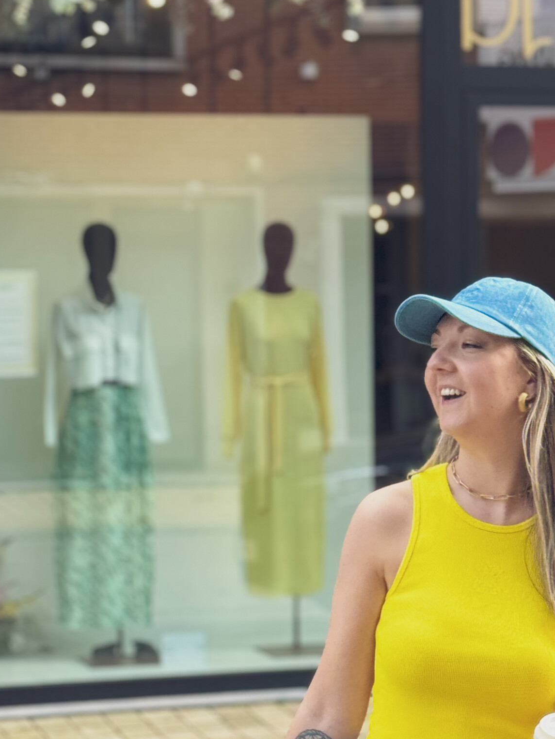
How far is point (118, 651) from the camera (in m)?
7.508
